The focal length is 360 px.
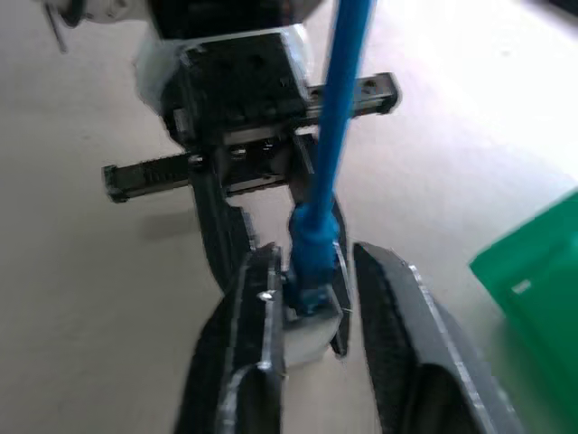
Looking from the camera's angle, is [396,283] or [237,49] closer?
[396,283]

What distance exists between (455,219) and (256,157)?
4.04 inches

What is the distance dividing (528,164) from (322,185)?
0.184 m

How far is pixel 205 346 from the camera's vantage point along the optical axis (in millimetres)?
62

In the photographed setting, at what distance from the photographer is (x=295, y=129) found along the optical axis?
0.130 metres

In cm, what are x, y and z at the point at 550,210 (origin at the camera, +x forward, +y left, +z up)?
(10.0, -7.6, 0.2)

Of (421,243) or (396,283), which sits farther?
(421,243)

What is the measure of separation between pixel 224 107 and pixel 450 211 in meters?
0.123

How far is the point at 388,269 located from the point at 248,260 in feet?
0.099

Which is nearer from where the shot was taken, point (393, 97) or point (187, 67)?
point (187, 67)

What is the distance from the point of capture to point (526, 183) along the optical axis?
189 mm

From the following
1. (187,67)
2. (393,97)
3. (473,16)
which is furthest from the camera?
(473,16)

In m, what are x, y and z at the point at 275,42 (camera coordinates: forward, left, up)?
(0.120, 0.003, 0.059)

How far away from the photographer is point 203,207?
0.122 metres

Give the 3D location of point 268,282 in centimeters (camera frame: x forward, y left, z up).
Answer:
(7.1, 0.3, -1.3)

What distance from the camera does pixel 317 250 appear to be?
8.4 cm

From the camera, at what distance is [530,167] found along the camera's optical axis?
0.644ft

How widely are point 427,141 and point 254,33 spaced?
0.419ft

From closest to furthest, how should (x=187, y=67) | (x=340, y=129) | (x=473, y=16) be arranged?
(x=340, y=129)
(x=187, y=67)
(x=473, y=16)

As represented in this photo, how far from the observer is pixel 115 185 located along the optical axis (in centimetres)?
13.1

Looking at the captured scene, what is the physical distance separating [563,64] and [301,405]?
0.310m

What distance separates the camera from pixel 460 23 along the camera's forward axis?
30.2 centimetres

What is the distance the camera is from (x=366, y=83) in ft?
0.447
